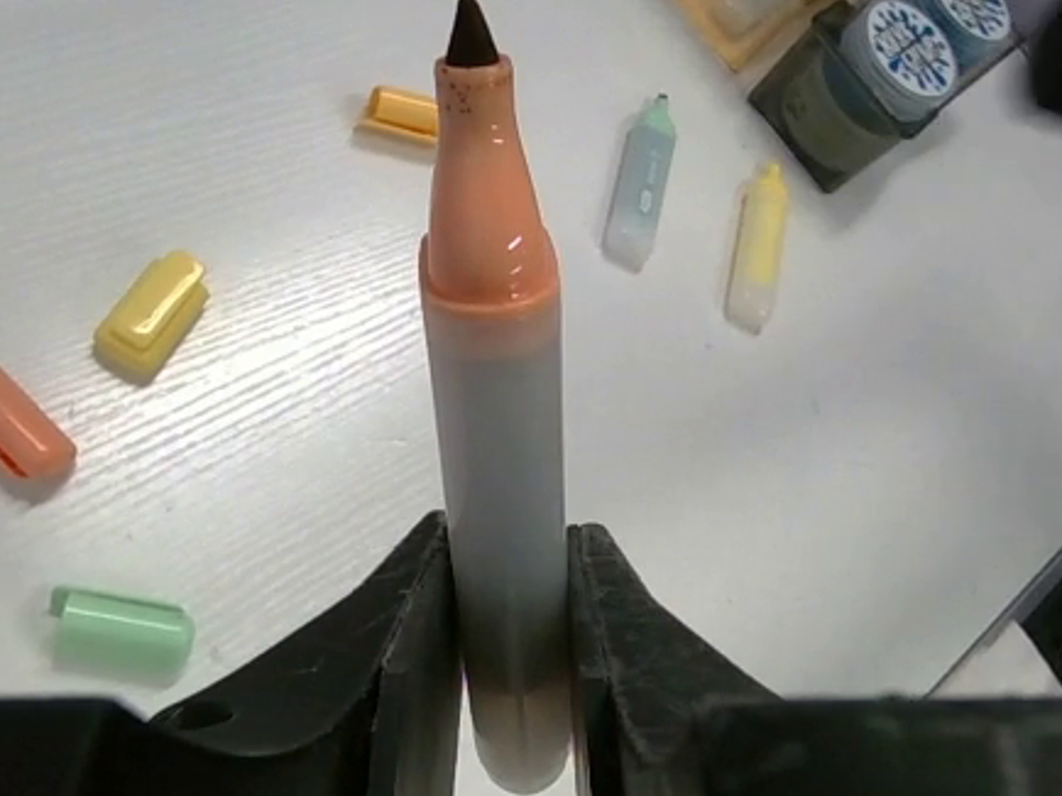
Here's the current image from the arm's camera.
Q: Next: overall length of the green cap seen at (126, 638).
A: Best guess, 4.0 centimeters.
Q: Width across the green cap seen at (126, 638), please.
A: Looks like 2.6 centimeters.
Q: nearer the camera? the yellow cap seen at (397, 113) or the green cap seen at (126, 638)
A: The green cap.
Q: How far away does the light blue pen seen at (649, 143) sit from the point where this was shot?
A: The depth is 46.9 centimeters.
